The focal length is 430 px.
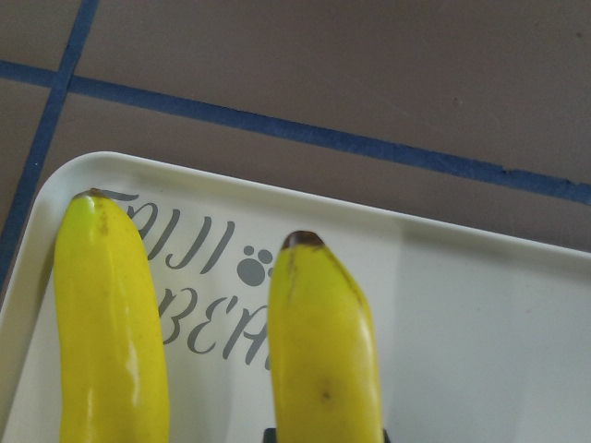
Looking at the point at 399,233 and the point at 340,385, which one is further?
the point at 399,233

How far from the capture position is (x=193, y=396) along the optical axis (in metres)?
0.20

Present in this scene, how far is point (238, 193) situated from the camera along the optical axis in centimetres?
21.1

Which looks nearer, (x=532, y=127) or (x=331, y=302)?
(x=331, y=302)

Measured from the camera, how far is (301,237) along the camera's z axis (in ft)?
0.42

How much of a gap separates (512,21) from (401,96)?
0.07 metres

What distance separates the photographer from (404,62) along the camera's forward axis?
0.724 feet

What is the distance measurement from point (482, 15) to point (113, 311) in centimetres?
22.8

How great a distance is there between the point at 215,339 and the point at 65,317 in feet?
0.21

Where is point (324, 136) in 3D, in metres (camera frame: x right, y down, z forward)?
(0.015, -0.045, 0.218)

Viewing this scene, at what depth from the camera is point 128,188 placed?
217 millimetres

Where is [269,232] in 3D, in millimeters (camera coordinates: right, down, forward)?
(-13, 4, 210)

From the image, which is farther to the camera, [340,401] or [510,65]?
[510,65]

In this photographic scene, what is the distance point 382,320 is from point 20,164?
20.3 centimetres

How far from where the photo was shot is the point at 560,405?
19.0 cm

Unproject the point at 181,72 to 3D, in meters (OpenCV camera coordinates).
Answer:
(-0.061, -0.081, 0.228)

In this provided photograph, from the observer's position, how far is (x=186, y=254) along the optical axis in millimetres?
211

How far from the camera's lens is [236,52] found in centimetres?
22.8

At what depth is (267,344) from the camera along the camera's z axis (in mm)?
202

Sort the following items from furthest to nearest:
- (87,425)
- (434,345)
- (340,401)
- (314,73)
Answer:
1. (314,73)
2. (434,345)
3. (87,425)
4. (340,401)

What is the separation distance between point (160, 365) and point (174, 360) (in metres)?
0.02

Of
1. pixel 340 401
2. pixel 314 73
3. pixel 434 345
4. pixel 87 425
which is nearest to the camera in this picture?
pixel 340 401

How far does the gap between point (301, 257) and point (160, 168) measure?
11.8 centimetres
